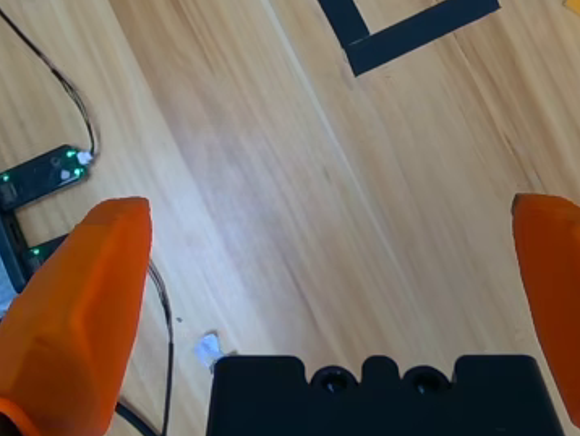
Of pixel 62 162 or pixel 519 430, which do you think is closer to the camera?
pixel 519 430

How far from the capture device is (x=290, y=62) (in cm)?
39.6

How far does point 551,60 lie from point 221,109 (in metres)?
0.210

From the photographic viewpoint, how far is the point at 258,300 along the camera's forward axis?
1.305 feet

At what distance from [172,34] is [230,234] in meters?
0.131

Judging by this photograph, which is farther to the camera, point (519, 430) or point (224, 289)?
point (224, 289)

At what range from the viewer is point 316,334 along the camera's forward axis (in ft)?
1.301

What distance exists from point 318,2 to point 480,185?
15.4 cm

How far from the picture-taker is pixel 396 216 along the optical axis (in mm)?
394

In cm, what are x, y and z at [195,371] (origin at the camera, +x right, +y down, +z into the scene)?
(-5.8, 9.5, 40.0)

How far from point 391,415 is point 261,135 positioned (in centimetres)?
33.0

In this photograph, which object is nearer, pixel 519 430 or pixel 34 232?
pixel 519 430

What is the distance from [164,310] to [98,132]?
0.119 m

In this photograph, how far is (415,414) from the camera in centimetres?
7.6

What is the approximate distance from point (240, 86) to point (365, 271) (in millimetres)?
139

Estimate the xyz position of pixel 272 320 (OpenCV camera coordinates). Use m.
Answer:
(-0.010, 0.063, 0.397)

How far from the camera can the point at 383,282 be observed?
1.294 feet

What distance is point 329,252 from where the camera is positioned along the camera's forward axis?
396 mm

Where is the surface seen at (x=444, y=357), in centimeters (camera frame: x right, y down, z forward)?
(9.5, 8.5, 39.3)

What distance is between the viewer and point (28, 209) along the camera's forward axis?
403mm

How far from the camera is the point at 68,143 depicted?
0.401 meters
